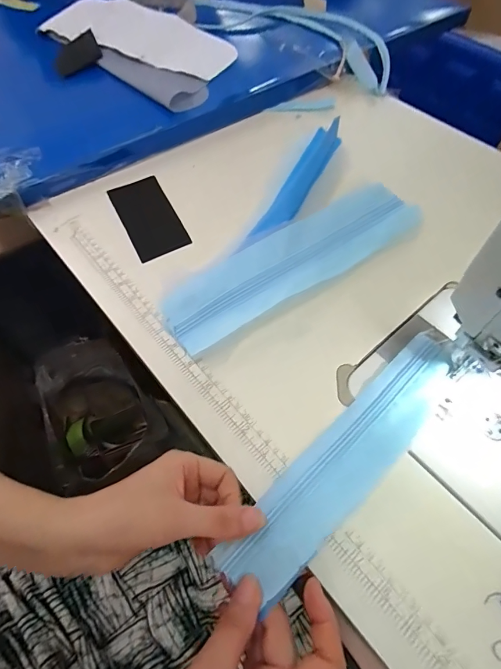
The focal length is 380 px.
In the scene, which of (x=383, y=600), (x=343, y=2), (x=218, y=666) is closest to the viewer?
(x=218, y=666)

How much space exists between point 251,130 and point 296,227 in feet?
0.778

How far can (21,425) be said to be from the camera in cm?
81.9

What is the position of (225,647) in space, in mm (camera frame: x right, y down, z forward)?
(-15, 195, 238)

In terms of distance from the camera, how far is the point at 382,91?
0.576 meters

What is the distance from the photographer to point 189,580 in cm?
36.7

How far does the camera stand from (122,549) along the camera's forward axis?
0.805 feet

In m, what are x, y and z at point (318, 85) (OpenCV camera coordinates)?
(0.107, -0.390, 0.590)

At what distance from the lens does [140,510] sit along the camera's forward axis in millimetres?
255

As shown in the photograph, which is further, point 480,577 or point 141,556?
point 141,556

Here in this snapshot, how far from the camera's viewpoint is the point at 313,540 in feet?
0.912

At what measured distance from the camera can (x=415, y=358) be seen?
356mm

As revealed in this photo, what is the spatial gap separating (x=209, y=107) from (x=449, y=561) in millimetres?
589

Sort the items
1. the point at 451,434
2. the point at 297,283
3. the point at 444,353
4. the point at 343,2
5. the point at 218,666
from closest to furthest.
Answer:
the point at 218,666
the point at 451,434
the point at 444,353
the point at 297,283
the point at 343,2

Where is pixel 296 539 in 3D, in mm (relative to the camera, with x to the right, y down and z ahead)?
(33, 150, 279)

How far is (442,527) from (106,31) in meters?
0.841

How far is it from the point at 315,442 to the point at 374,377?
8.4cm

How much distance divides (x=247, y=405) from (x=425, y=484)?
0.516 feet

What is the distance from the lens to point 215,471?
0.993 feet

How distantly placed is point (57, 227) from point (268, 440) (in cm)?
36.2

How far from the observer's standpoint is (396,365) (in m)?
0.354

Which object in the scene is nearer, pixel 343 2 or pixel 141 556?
pixel 141 556

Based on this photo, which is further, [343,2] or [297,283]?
[343,2]
